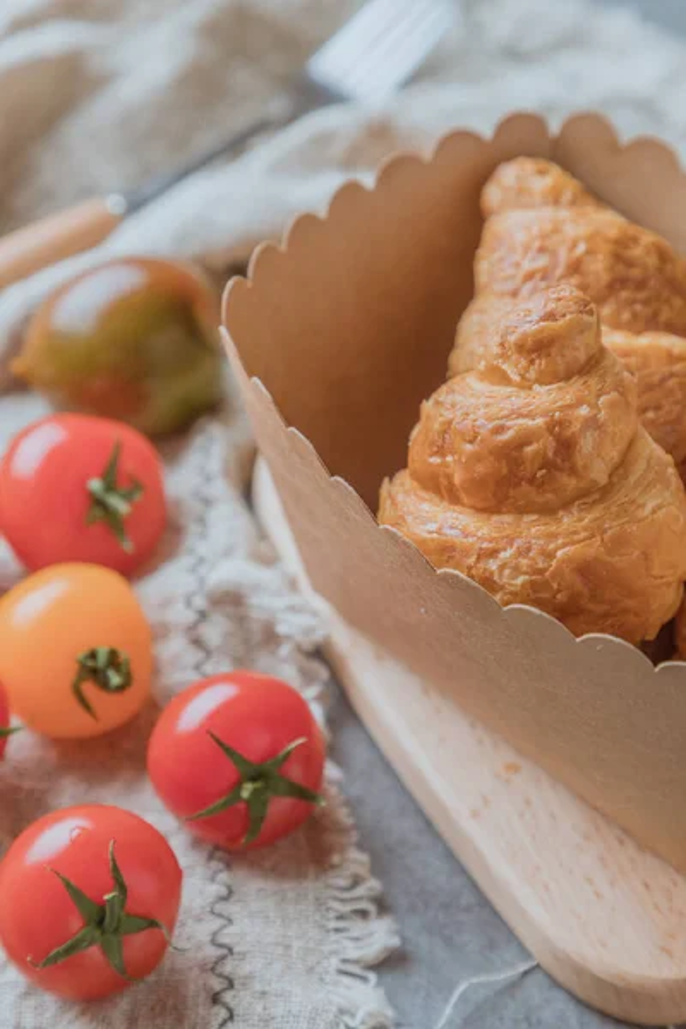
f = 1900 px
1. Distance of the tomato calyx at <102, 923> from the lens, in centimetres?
About 30.1 cm from the camera.
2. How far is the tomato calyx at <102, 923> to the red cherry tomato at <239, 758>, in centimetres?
Looks like 3.7 cm.
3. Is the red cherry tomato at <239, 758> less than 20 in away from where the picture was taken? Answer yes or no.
Yes.
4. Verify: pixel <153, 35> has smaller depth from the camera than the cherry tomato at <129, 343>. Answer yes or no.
No.
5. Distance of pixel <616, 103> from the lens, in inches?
Its depth is about 17.7 in.
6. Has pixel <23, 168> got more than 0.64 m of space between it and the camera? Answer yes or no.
No.
